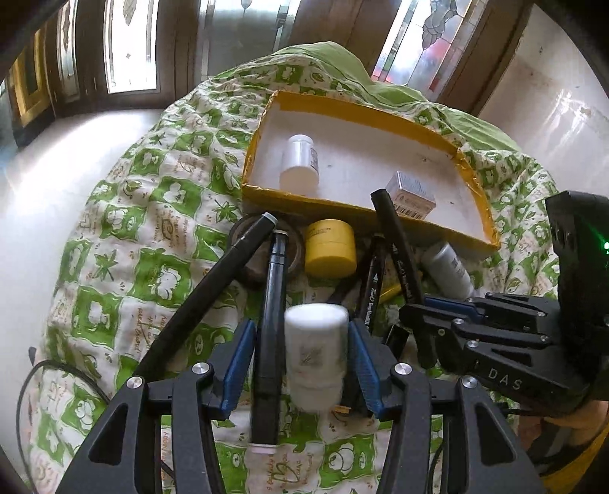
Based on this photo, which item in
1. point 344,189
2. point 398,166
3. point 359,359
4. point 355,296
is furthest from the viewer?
point 398,166

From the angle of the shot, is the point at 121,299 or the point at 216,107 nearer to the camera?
the point at 121,299

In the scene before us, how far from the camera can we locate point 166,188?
16.9 centimetres

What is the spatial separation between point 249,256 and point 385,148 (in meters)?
0.26

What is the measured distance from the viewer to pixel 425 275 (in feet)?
0.67

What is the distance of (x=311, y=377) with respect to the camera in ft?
0.35

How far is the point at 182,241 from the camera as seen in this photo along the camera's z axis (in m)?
0.15

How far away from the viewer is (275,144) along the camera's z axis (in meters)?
0.24

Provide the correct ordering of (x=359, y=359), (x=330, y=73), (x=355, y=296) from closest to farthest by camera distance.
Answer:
(x=359, y=359) < (x=355, y=296) < (x=330, y=73)

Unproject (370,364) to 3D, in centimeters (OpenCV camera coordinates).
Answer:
(2.6, 3.9, 8.1)

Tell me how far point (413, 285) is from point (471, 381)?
0.10 m

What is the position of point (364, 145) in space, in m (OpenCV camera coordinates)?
(0.086, -0.158, 0.280)

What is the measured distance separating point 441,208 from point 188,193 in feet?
0.95

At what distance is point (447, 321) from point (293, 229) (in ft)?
0.43

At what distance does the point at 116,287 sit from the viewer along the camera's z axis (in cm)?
12.3

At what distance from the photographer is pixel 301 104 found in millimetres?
260

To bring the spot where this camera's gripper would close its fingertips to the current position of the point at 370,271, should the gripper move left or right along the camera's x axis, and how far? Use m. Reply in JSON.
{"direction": "right", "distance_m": 0.054}

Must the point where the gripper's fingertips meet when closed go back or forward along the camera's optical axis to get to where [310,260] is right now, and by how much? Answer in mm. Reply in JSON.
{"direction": "forward", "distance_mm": 34}

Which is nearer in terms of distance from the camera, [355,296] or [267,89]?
[355,296]

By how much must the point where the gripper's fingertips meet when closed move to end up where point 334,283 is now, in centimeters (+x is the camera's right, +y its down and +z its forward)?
(2.6, -1.8, 5.2)

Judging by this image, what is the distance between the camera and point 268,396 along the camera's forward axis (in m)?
0.10

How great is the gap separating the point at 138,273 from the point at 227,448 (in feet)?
0.42

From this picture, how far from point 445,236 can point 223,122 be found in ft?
0.92

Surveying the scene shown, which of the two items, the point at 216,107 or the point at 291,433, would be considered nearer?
the point at 291,433

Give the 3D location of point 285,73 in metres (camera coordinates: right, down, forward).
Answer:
(-0.026, -0.306, 0.288)

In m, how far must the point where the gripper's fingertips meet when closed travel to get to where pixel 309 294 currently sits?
0.04

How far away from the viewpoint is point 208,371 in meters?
0.07
